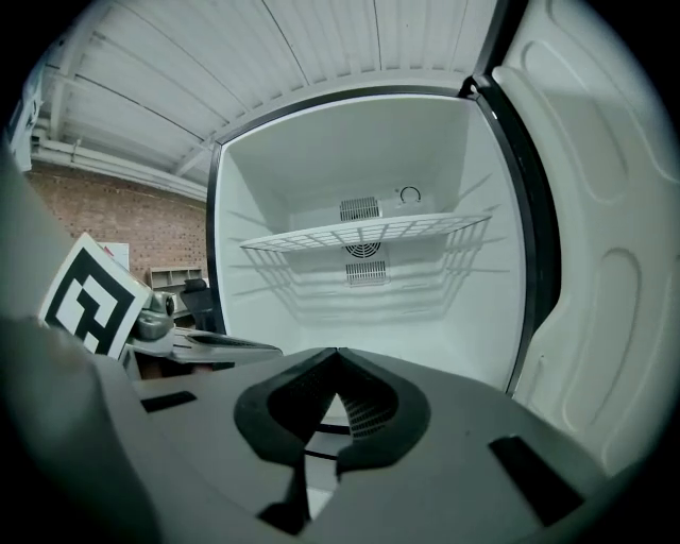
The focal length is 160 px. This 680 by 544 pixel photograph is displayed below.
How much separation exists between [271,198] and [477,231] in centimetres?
37.3

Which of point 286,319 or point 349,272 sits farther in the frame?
point 349,272

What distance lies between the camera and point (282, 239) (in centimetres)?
21.4

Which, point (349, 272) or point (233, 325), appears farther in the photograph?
point (349, 272)

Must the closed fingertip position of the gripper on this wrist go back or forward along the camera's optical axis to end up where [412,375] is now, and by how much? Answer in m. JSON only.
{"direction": "back", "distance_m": 0.046}

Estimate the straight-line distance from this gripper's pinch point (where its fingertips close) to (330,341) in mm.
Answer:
290

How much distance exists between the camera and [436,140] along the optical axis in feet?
0.63

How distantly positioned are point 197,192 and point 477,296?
340.9 centimetres

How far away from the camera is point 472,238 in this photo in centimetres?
20.5

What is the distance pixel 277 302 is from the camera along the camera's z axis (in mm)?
304

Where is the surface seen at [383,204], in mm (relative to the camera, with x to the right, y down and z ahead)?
(100, -151, 340)

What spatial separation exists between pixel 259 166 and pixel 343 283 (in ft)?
0.94

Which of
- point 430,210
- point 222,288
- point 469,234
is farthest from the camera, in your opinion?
point 430,210

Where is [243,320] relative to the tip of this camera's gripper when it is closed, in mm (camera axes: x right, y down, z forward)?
(-132, 19, 104)

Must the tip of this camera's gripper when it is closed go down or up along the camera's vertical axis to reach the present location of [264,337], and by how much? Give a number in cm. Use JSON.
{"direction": "down", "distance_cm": 5.9}

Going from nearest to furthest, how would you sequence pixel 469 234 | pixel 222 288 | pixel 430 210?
pixel 222 288, pixel 469 234, pixel 430 210

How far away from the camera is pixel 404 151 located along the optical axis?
0.23m

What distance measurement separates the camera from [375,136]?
20.0cm

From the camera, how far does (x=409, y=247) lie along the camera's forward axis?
1.094ft

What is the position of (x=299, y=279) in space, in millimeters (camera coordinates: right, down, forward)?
(-95, 21, 380)

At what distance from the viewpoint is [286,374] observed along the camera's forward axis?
0.211ft

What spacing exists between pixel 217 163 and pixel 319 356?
28.9 cm

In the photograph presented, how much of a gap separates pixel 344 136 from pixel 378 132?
0.05 metres

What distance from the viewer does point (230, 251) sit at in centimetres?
20.0

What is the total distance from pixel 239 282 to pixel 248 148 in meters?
0.20

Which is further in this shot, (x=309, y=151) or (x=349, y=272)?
(x=349, y=272)

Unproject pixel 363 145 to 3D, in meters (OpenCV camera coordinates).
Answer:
(0.041, -0.204, 0.219)
